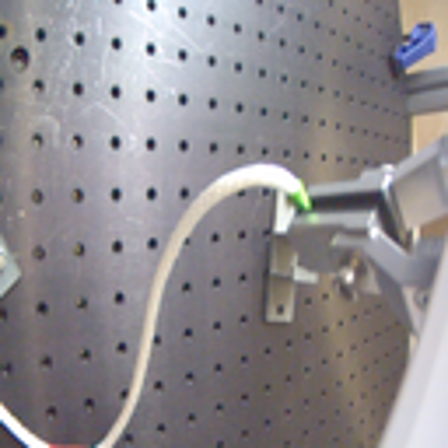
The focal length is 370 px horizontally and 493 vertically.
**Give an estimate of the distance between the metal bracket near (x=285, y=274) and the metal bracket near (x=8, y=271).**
0.199 m

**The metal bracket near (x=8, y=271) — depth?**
0.181 m

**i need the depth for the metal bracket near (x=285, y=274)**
0.288 m

